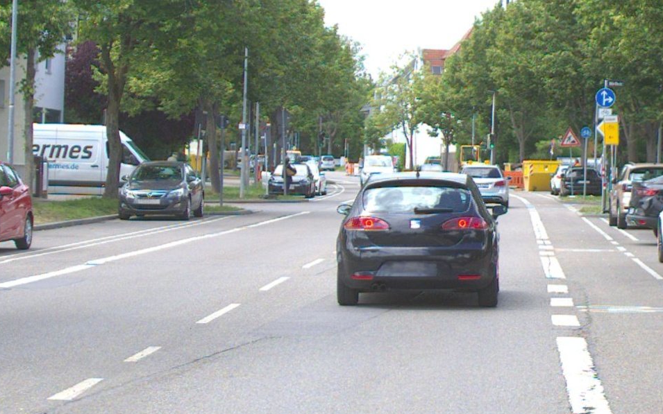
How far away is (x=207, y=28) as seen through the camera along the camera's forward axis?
214ft

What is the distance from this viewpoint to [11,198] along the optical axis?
3811 cm

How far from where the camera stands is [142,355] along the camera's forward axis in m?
19.1

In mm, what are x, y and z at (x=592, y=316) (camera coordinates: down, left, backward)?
(1128, -2710, -24647)

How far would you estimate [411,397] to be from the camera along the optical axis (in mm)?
16043

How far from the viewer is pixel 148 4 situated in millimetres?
55009

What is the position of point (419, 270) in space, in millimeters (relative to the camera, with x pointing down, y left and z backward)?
(643, -905, -24405)

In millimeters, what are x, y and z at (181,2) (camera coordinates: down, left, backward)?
(-5605, 4125, -65523)

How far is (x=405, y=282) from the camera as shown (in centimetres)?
2446

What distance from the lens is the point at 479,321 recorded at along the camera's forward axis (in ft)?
77.7

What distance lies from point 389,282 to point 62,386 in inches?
335

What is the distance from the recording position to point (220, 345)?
2004cm

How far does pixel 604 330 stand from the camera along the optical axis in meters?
22.7
